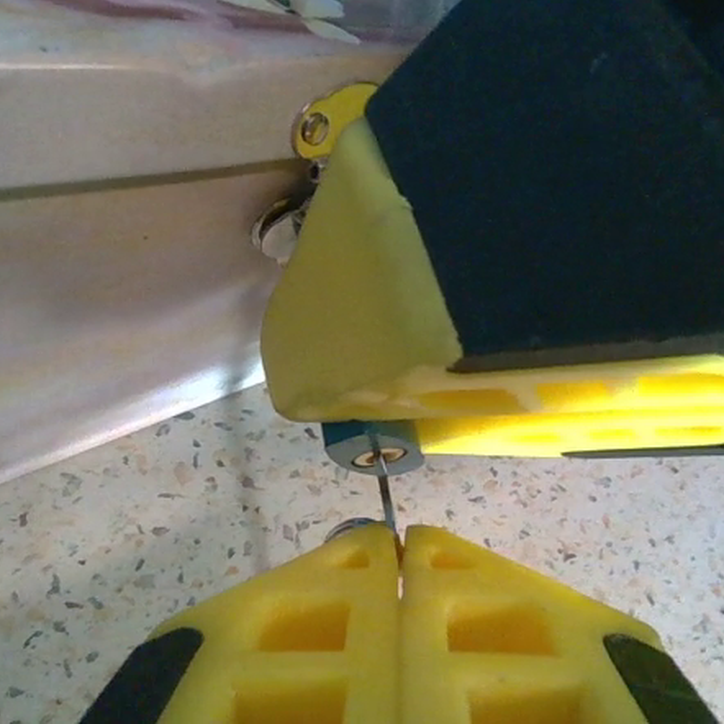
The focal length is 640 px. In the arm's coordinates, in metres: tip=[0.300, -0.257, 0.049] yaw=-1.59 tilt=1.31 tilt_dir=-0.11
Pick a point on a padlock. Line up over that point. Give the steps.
Padlock: at (364, 447)
Spot straight below the gripper: (401, 564)
Offset right in the picture ≈ -0.009 m
Offset up in the picture ≈ 0.011 m
Picture right, in the arm's axes = (cos(yaw), sin(yaw)) = (cos(-1.59), sin(-1.59)) = (-0.019, -1.000)
Picture up, in the arm's axes = (-sin(yaw), cos(yaw)) = (1.000, -0.019)
Move = offset right * picture right + offset up * picture up = -0.009 * (-0.019, -1.000) + 0.011 * (1.000, -0.019) = (0.011, 0.009) m
New position = tip + move = (0.300, -0.257) + (0.011, 0.009) = (0.311, -0.248) m
Length of the move = sqrt(0.011^2 + 0.009^2) = 0.014 m
Lined up before the move (within 0.02 m)? 0.014 < 0.02, so yes
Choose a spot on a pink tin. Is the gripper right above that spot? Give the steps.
Pink tin: at (67, 266)
Spot straight below the gripper: (401, 564)
Offset right in the picture ≈ -0.056 m
Offset up in the picture ≈ 0.024 m
Picture right, in the arm's axes = (cos(yaw), sin(yaw)) = (cos(-1.59), sin(-1.59)) = (-0.019, -1.000)
Picture up, in the arm's axes = (-sin(yaw), cos(yaw)) = (1.000, -0.019)
Move = offset right * picture right + offset up * picture up = -0.056 * (-0.019, -1.000) + 0.024 * (1.000, -0.019) = (0.025, 0.056) m
New position = tip + move = (0.300, -0.257) + (0.025, 0.056) = (0.325, -0.201) m
Length of the move = sqrt(0.025^2 + 0.056^2) = 0.061 m
Lined up (within 0.02 m)? 0.061 >= 0.02, so no
